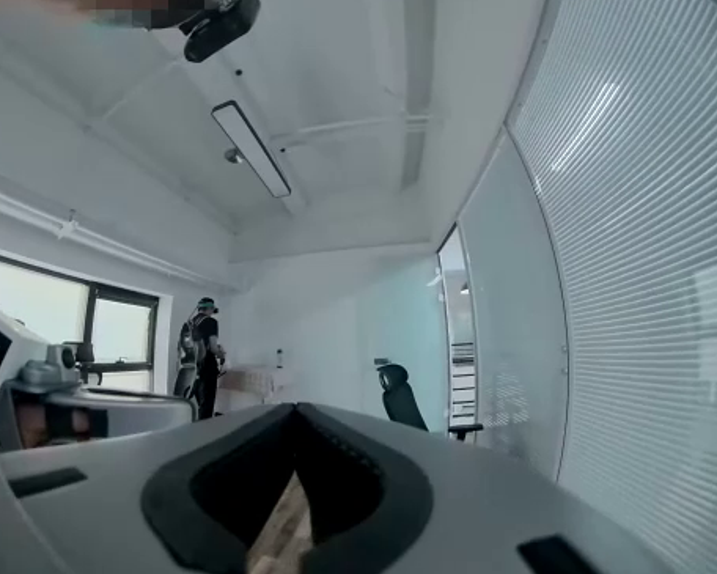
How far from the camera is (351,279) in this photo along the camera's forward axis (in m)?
3.226

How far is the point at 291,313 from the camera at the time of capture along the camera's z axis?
3201 mm

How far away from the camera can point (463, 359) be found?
10.043ft

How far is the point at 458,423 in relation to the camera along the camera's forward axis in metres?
2.896

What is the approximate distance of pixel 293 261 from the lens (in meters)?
3.370

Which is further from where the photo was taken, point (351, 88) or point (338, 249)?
point (338, 249)

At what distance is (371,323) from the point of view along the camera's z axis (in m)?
3.073

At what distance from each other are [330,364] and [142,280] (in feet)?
8.368

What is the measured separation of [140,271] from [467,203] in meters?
3.380

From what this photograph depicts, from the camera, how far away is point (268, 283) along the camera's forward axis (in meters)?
3.332

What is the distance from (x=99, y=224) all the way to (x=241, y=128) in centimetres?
135.8

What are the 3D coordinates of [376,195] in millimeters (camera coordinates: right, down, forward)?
(298, -1353, 3473)

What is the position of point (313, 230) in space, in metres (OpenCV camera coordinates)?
(-0.652, -0.854, 3.451)

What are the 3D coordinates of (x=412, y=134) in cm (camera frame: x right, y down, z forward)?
(69.3, -175.8, 255.1)

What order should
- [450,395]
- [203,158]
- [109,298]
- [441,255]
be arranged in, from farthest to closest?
1. [441,255]
2. [450,395]
3. [203,158]
4. [109,298]

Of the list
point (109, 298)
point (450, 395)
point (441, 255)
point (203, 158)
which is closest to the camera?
point (109, 298)

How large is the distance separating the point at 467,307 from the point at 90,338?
4.443m

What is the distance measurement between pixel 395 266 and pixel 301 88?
231.1 centimetres

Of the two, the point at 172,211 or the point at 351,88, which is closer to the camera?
the point at 351,88

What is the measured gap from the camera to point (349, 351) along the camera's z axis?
9.915 feet

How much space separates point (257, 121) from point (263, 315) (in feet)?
8.156

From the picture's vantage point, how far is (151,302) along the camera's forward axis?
2.281 m

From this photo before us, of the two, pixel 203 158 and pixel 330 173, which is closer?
pixel 203 158
